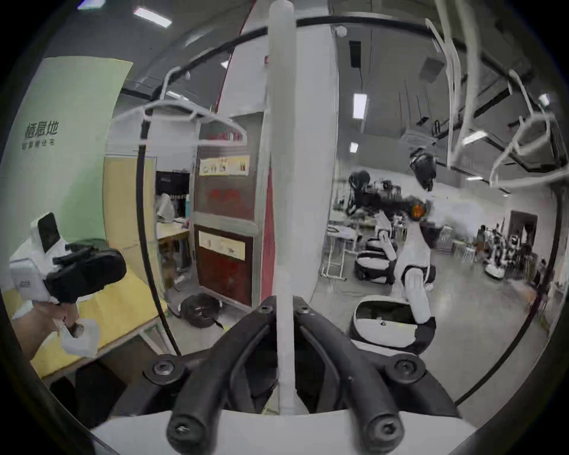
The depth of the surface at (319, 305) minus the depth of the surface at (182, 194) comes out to -1.10 metres.
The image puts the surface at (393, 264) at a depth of 2.08 metres.
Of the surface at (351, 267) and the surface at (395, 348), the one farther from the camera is the surface at (351, 267).
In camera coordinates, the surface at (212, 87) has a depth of 3.93 metres.
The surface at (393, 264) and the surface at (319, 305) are 1.30 metres apart.
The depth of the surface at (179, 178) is 2.65 metres.
